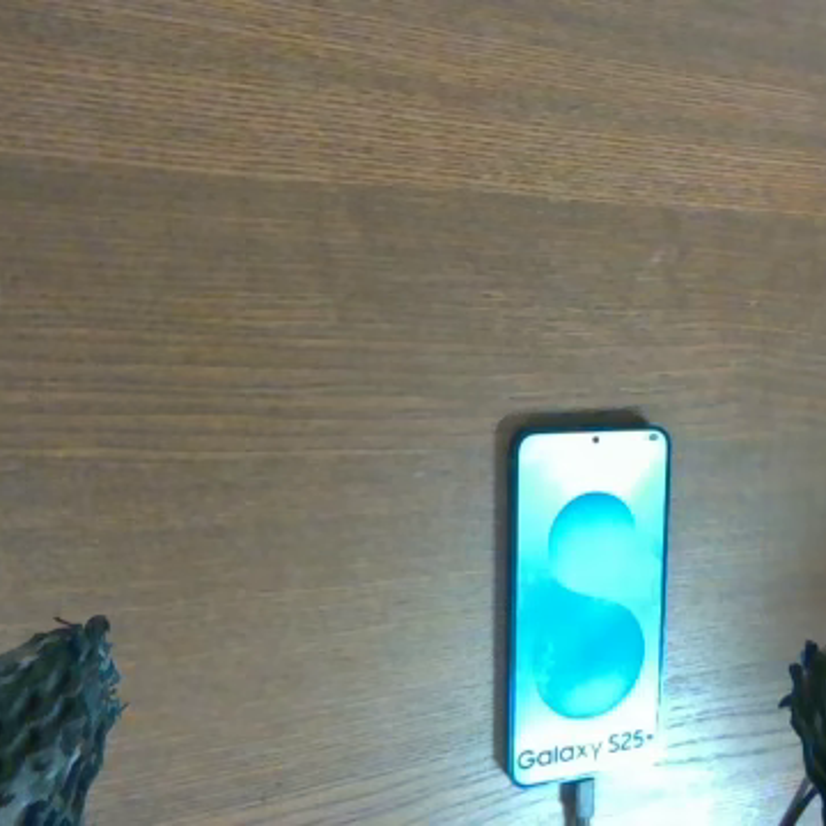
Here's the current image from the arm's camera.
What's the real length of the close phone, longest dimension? 15.6 cm.
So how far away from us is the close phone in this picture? 32.1 cm.
